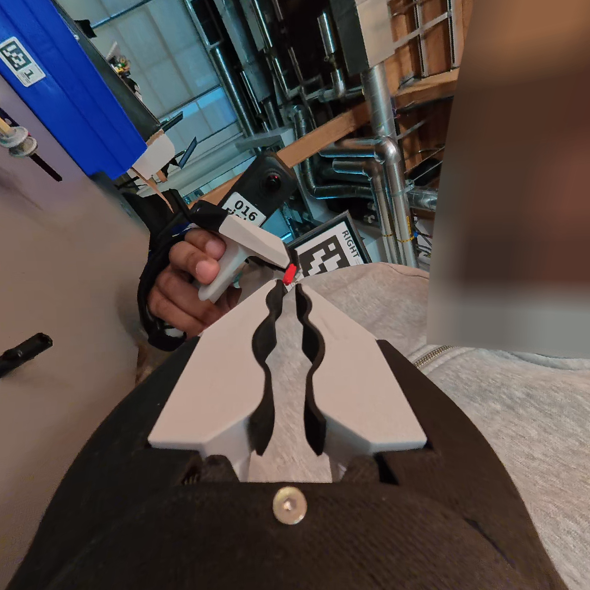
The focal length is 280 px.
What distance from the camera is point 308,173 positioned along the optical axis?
4199 millimetres

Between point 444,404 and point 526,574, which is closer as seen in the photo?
point 526,574

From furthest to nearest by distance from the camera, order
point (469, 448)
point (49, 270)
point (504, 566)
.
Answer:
point (49, 270) > point (469, 448) > point (504, 566)

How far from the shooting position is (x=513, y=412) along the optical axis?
195 mm

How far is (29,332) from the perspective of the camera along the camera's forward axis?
149 millimetres

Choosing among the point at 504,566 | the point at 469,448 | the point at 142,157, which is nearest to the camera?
the point at 504,566

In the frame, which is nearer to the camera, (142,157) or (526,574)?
(526,574)

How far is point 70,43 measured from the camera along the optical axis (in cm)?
37.7

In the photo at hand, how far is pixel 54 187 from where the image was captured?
0.302 m

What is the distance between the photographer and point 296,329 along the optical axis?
31.1cm

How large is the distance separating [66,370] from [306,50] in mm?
4703

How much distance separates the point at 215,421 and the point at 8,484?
9.5 centimetres

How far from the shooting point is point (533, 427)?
18.5 cm

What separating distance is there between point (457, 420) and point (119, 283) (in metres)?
0.328

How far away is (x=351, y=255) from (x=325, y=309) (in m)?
0.836

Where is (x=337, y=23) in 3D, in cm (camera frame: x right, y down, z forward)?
(33.9, -217.7, 243.2)

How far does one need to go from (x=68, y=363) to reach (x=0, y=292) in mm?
49

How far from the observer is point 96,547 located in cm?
4.3

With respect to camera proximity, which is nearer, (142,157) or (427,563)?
(427,563)

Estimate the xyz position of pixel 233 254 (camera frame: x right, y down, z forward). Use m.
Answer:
(-0.039, -0.025, 0.182)

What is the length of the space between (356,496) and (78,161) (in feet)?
1.847

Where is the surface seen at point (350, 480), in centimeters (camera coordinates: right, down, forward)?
(1.1, 3.8, 5.5)

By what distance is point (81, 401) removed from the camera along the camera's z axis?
0.492 feet
